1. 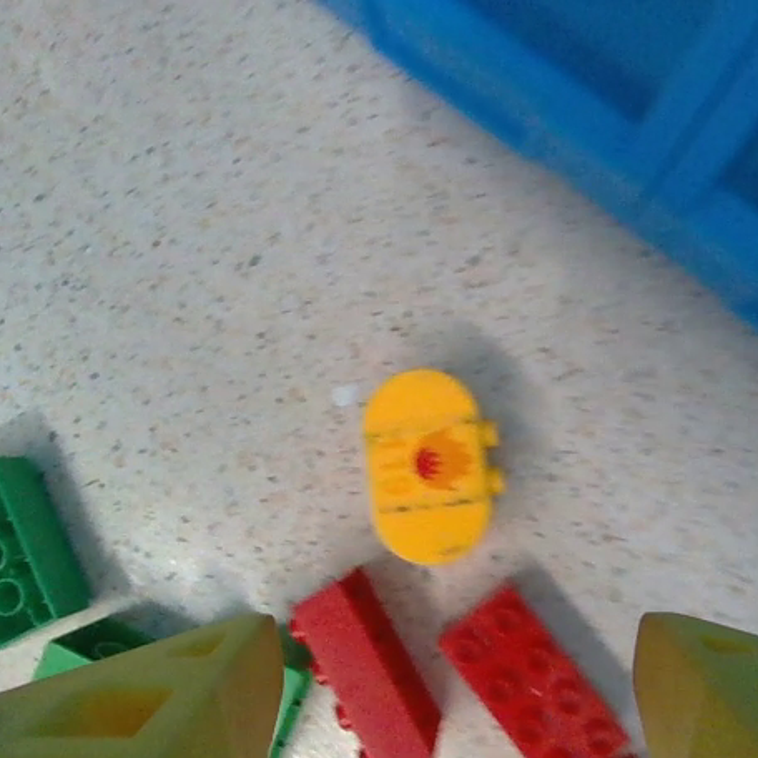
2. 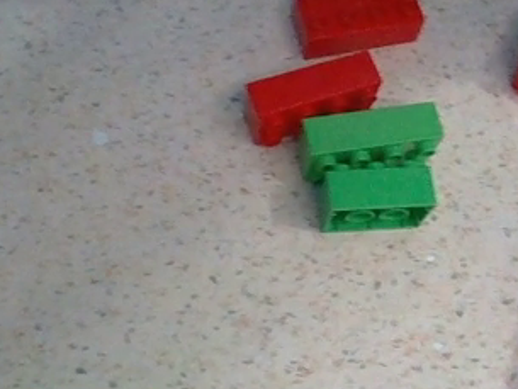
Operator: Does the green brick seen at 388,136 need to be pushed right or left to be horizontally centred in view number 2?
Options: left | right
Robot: left
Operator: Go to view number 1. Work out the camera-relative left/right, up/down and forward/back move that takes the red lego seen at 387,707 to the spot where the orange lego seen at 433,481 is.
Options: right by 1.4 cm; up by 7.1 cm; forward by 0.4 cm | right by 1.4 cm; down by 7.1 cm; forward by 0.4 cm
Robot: right by 1.4 cm; up by 7.1 cm; forward by 0.4 cm
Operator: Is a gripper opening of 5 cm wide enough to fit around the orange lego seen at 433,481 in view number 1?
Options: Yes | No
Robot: Yes
